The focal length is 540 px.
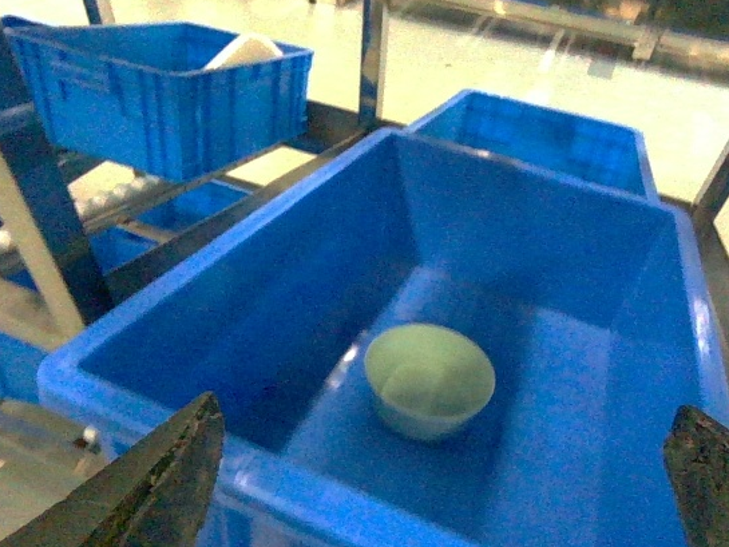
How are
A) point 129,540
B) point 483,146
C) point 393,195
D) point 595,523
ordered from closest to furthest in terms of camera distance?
point 129,540, point 595,523, point 393,195, point 483,146

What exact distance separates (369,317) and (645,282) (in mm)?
300

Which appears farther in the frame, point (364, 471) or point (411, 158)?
point (411, 158)

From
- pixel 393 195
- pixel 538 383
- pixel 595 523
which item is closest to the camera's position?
pixel 595 523

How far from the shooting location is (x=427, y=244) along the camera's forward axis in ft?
2.242

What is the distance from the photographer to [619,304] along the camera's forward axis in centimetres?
61.2

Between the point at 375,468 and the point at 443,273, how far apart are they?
313 mm

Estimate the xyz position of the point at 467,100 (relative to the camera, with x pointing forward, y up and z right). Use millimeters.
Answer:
(960, 310, 186)

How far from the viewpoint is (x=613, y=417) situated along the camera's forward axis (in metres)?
0.488

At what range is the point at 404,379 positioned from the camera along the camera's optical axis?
525 millimetres

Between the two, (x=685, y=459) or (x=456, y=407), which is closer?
(x=685, y=459)

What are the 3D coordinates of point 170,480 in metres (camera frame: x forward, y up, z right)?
(0.082, -0.032, -0.029)

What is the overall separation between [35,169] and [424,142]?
1.259 ft

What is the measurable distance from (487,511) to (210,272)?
286 mm

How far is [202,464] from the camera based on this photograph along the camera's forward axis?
93 mm

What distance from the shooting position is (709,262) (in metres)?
0.823

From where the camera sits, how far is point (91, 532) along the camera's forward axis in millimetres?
67

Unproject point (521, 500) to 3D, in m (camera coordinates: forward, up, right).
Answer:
(0.431, -0.190, 0.131)

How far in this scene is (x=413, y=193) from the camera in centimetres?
65.7

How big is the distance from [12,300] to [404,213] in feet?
1.437

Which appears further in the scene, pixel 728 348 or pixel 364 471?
pixel 728 348

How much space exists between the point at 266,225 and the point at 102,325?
0.479ft

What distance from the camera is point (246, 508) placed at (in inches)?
8.96
